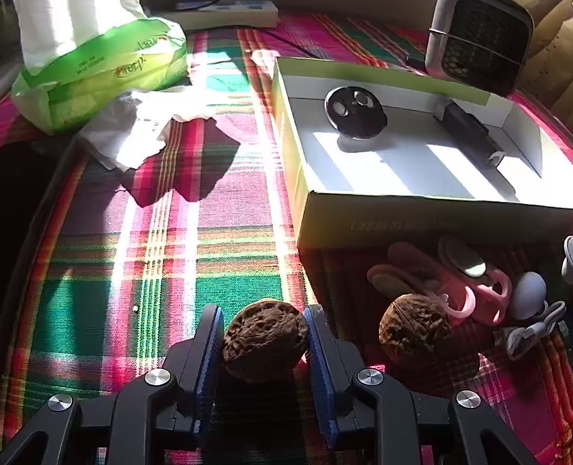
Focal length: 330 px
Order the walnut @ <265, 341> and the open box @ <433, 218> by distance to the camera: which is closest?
the walnut
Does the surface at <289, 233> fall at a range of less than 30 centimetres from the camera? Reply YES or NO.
YES
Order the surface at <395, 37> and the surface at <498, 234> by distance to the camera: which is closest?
the surface at <498, 234>
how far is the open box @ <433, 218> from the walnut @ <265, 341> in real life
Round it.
9 centimetres
